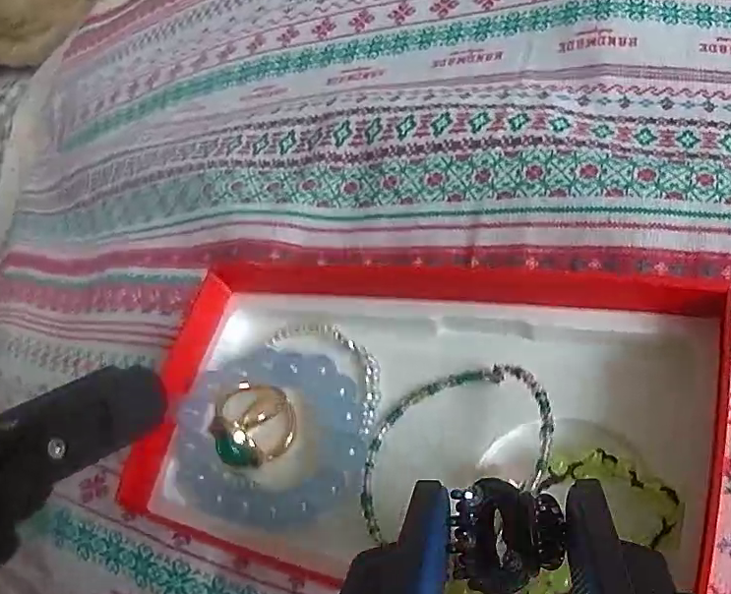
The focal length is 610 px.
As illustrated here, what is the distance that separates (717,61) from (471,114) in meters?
0.123

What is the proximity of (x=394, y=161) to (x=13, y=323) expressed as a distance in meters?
0.270

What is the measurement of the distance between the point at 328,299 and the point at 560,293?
0.082 metres

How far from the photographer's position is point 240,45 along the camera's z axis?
0.419 metres

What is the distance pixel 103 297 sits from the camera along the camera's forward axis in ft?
1.075

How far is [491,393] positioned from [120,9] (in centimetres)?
58.2

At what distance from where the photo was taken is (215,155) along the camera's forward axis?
0.334m

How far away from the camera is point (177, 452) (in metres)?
0.206

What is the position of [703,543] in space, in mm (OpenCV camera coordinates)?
(72, 55, 110)

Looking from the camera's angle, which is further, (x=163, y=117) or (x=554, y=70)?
(x=163, y=117)

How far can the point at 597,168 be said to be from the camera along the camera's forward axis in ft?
0.718

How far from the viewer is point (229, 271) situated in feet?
0.735

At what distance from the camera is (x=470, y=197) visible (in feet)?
0.803

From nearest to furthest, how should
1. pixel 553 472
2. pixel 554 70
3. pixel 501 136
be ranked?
pixel 553 472
pixel 501 136
pixel 554 70

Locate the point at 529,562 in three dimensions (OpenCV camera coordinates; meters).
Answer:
(0.030, 0.050, 0.104)

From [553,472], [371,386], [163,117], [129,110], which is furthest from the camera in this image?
[129,110]

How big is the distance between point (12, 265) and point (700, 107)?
1.490ft

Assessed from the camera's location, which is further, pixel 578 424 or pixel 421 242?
pixel 421 242

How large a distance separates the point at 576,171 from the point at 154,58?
1.346ft

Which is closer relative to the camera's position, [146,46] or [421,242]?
[421,242]

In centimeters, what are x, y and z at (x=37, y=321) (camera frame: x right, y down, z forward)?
(-21.1, 1.1, 34.7)

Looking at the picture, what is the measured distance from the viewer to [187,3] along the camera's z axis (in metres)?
0.478

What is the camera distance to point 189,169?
339 millimetres
